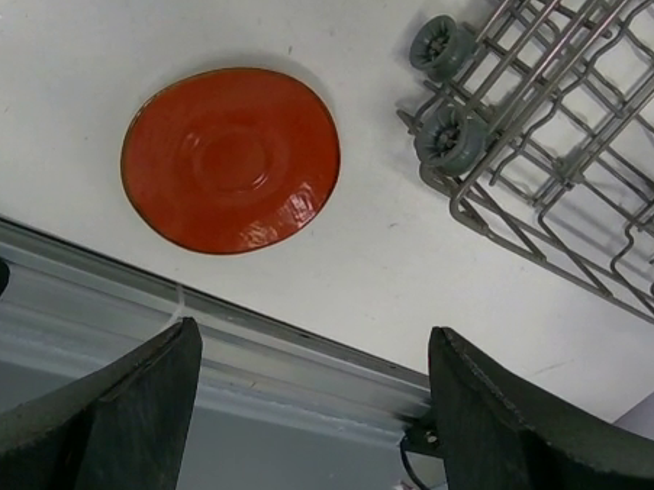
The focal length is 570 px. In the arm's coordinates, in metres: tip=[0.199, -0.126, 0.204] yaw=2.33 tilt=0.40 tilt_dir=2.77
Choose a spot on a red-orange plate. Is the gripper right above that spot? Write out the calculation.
Red-orange plate: pixel (229, 154)
Spot straight below the gripper: (197, 76)
Offset right in the image ≈ 0.012 m
Offset up in the image ≈ -0.050 m
Image right, in the arm's axes = (cos(yaw), sin(yaw)) = (cos(2.33), sin(2.33)) = (-0.688, 0.725)
Image up, in the arm's axes = (-sin(yaw), cos(yaw)) = (-0.725, -0.688)
Move = offset right * image right + offset up * image up = 0.012 * (-0.688, 0.725) + (-0.050) * (-0.725, -0.688) = (0.028, 0.043) m
New position = tip + move = (0.199, -0.126) + (0.028, 0.043) = (0.227, -0.083) m
Distance to move = sqrt(0.028^2 + 0.043^2) = 0.051 m
Lined up (within 0.02 m)? 0.051 >= 0.02, so no
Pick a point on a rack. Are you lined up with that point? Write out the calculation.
Rack: pixel (625, 79)
Spot straight below the gripper: (197, 76)
Offset right in the image ≈ 0.283 m
Offset up in the image ≈ -0.043 m
Image right, in the arm's axes = (cos(yaw), sin(yaw)) = (cos(2.33), sin(2.33)) = (-0.688, 0.725)
Image up, in the arm's axes = (-sin(yaw), cos(yaw)) = (-0.725, -0.688)
Move = offset right * image right + offset up * image up = 0.283 * (-0.688, 0.725) + (-0.043) * (-0.725, -0.688) = (-0.164, 0.235) m
New position = tip + move = (0.199, -0.126) + (-0.164, 0.235) = (0.035, 0.109) m
Distance to move = sqrt((-0.164)^2 + 0.235^2) = 0.287 m
Lined up (within 0.02 m)? 0.287 >= 0.02, so no
